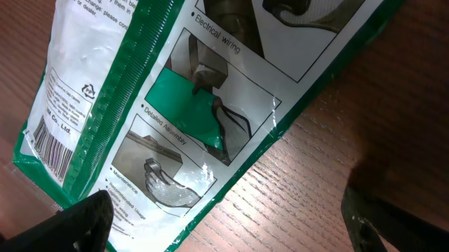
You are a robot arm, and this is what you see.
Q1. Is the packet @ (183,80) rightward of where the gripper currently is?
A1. Nope.

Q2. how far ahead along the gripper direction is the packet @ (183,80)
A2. Around 3.1 cm.

